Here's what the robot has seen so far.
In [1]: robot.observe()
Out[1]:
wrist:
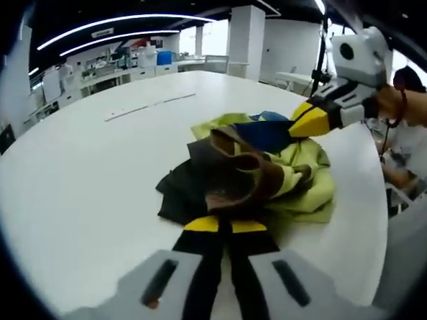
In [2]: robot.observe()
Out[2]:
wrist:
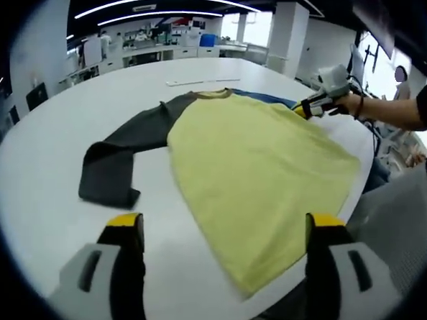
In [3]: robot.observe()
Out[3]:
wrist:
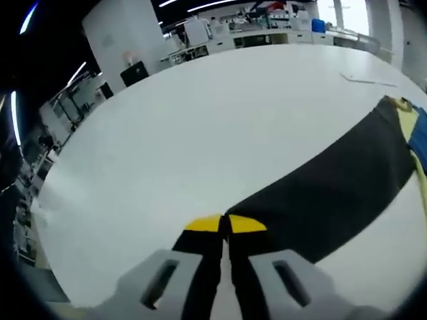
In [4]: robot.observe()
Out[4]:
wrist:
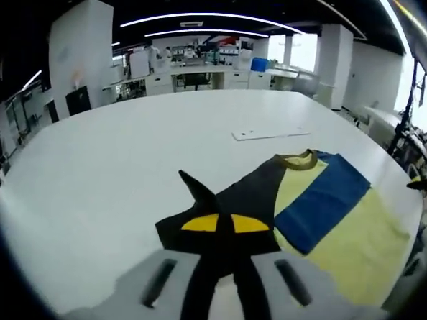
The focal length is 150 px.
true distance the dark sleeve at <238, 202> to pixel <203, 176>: 0.093 meters
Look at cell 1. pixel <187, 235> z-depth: 0.088 meters
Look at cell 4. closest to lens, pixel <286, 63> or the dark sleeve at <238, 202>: the dark sleeve at <238, 202>
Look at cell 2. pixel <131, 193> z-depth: 0.179 meters
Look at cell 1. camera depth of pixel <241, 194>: 0.111 meters
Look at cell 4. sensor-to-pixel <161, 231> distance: 0.216 meters
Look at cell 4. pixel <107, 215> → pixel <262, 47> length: 7.289 meters
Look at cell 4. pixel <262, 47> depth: 5.076 meters
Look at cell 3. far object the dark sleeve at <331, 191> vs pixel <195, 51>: pixel <195, 51>
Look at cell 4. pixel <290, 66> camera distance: 4.573 meters
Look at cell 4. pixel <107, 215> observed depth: 0.232 meters
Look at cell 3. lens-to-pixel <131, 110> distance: 0.504 meters
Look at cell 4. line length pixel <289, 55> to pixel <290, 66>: 0.492 meters
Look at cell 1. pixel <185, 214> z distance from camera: 0.135 meters
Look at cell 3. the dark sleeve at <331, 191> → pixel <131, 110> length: 0.623 meters
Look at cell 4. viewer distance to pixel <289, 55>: 4.440 meters
